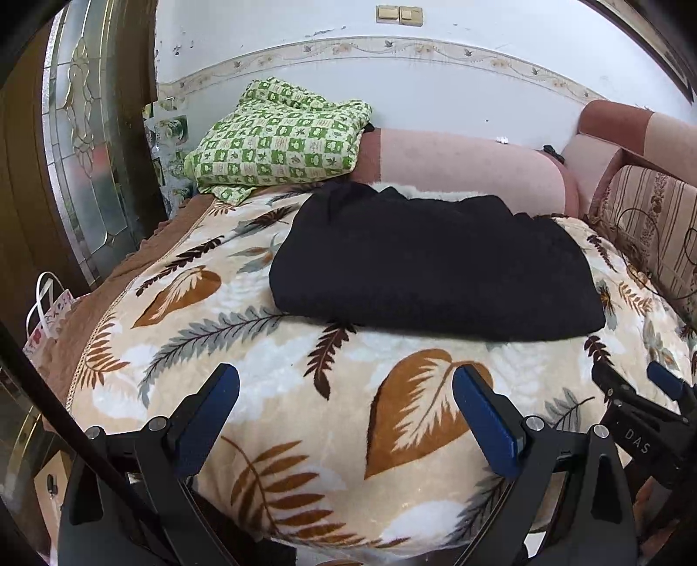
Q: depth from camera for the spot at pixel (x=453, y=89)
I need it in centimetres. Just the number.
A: 71.6
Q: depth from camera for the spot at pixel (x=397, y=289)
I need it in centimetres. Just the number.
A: 27.2
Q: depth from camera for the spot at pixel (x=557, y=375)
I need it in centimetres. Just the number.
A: 23.5
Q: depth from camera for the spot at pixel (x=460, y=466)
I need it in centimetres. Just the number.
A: 17.7
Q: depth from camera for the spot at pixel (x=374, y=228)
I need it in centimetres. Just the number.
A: 32.3
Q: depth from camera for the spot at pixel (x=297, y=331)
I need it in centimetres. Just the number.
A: 31.2
